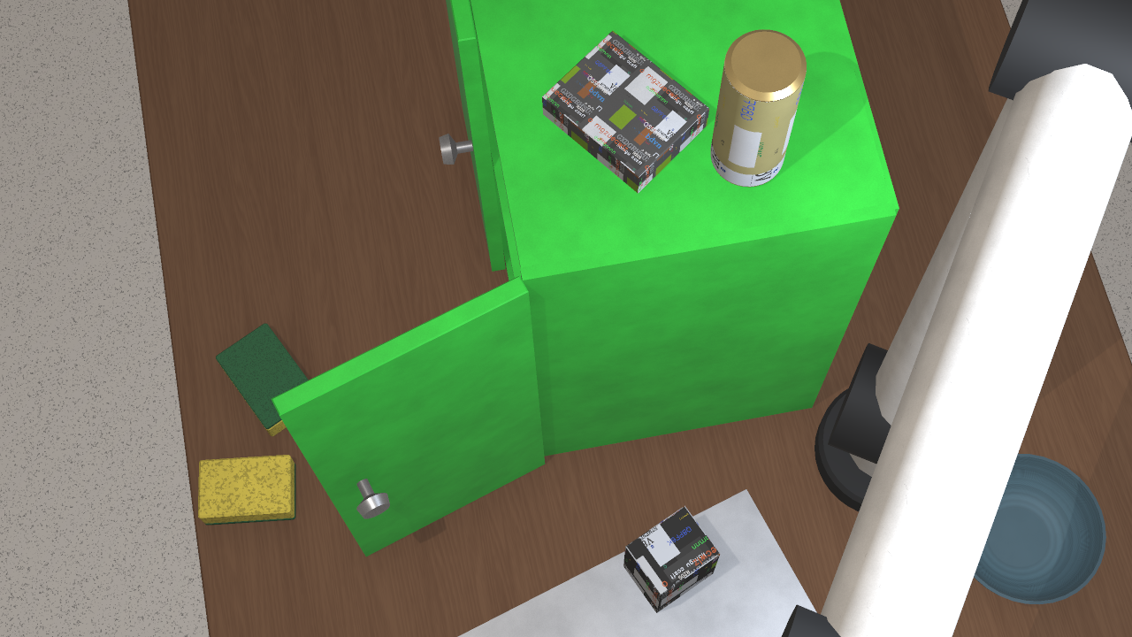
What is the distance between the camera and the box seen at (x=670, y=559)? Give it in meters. About 1.40 m
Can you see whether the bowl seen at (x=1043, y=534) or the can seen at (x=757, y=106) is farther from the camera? The bowl
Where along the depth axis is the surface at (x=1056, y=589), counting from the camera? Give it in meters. About 1.45 m
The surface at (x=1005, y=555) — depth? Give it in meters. About 1.48 m
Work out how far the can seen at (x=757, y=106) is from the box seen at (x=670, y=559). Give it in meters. About 0.52 m
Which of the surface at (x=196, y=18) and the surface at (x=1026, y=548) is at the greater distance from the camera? The surface at (x=196, y=18)
